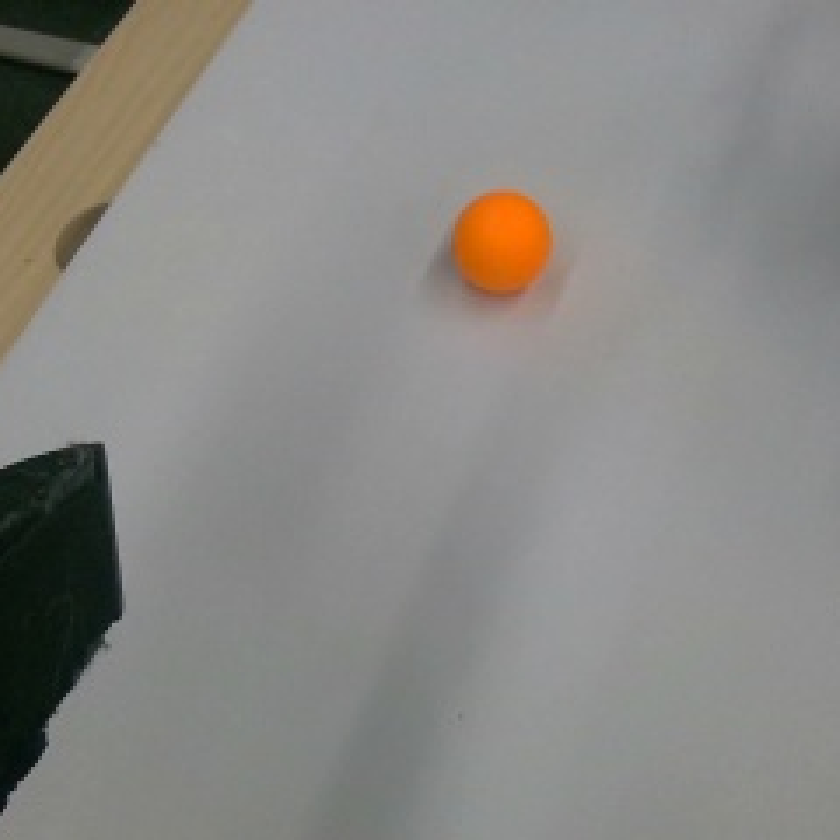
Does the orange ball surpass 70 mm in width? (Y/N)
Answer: N
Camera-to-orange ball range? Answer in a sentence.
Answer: It's roughly 294 mm from the lens.
